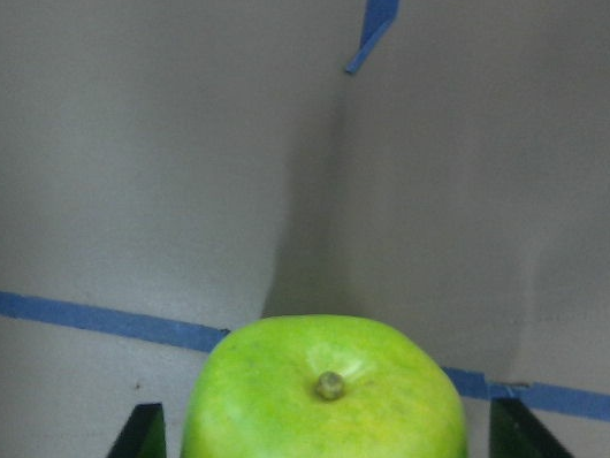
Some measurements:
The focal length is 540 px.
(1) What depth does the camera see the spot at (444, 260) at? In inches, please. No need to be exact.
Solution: 7 inches.
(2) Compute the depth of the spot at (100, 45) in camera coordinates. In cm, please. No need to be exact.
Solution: 18 centimetres.
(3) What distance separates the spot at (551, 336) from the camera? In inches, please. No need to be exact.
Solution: 7 inches.
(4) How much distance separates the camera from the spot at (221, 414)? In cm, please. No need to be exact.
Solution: 13 centimetres.
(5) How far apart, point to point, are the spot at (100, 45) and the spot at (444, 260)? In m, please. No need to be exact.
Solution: 0.14 metres.
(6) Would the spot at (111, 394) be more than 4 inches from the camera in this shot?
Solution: Yes.
